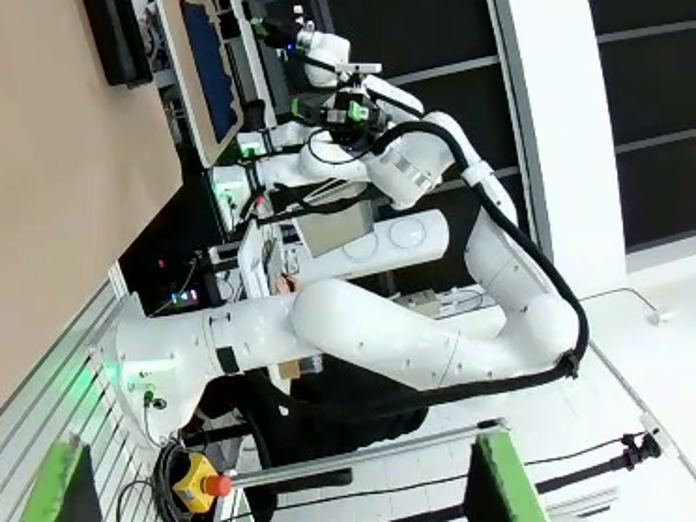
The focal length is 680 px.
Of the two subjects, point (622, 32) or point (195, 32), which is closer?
point (195, 32)

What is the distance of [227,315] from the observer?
1.023m

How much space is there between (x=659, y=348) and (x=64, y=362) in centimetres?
423.2

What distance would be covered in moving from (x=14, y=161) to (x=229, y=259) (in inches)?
63.08

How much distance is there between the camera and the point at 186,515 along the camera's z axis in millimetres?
1085

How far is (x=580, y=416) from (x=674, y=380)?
668 millimetres

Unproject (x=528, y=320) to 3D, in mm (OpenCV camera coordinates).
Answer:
(272, 89, 994)

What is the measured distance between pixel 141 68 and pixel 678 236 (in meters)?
5.439

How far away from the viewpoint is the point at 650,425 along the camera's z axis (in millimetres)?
3495

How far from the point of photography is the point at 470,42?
4804 millimetres

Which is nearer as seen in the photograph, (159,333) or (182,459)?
(159,333)

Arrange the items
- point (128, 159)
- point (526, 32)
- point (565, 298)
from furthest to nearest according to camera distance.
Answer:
1. point (526, 32)
2. point (565, 298)
3. point (128, 159)

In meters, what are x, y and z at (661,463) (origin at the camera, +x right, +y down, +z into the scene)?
(1.693, 1.067, 3.260)

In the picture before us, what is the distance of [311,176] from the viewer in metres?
2.141

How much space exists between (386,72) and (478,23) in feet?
2.569

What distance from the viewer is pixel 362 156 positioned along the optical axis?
1169mm

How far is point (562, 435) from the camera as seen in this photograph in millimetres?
3762

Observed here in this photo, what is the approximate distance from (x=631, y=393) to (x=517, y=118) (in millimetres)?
2191

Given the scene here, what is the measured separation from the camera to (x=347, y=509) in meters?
3.518

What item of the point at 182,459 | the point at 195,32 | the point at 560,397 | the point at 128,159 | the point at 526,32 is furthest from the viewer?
the point at 526,32

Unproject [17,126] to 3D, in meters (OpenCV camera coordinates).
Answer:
(-0.290, -0.120, 0.541)

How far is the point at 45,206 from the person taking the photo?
1.876ft

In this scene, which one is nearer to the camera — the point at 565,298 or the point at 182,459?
the point at 565,298
